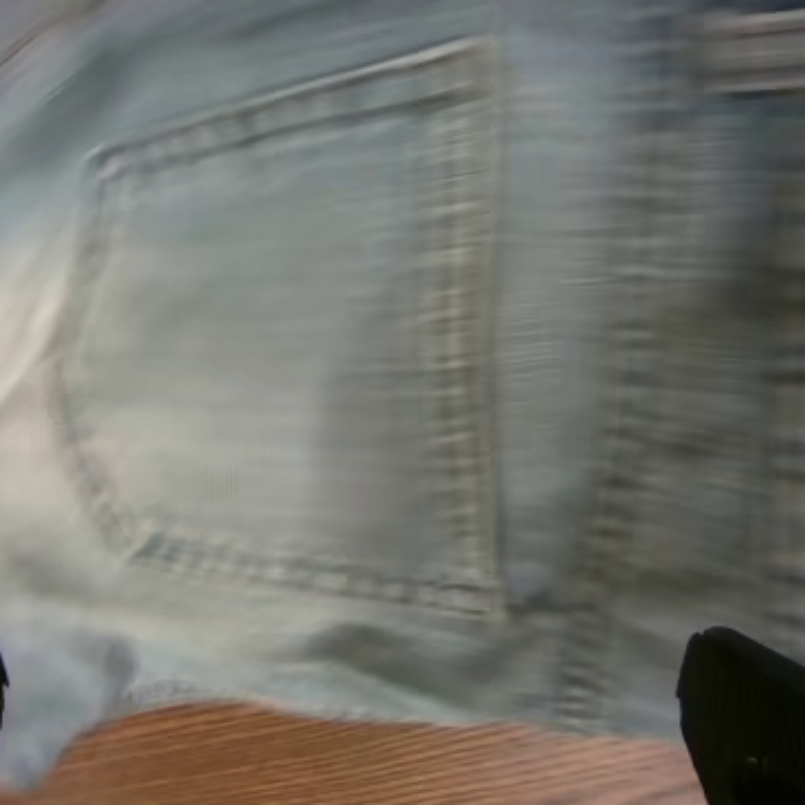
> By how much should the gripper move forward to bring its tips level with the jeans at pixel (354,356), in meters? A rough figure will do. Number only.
0.12
